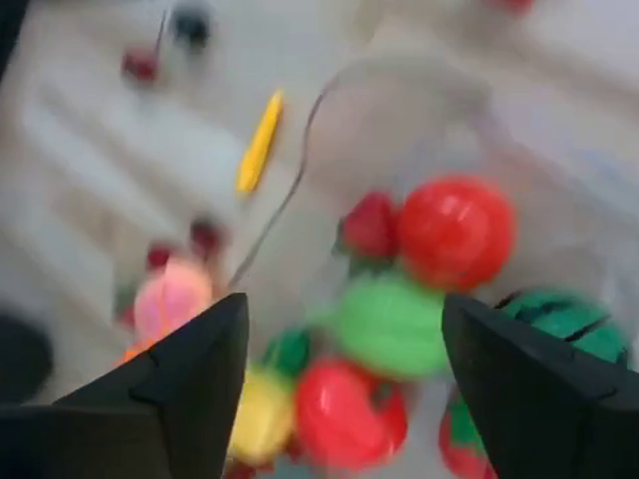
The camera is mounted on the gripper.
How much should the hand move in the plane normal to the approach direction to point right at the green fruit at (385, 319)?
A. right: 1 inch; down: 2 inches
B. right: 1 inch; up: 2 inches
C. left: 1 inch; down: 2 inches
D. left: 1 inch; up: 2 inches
A
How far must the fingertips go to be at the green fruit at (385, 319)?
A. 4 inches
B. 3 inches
A
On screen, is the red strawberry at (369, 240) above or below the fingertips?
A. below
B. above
B
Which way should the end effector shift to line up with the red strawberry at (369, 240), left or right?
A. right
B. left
A
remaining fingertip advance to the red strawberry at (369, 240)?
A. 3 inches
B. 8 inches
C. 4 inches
C
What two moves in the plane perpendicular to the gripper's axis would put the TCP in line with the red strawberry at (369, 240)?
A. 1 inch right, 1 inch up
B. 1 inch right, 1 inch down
B
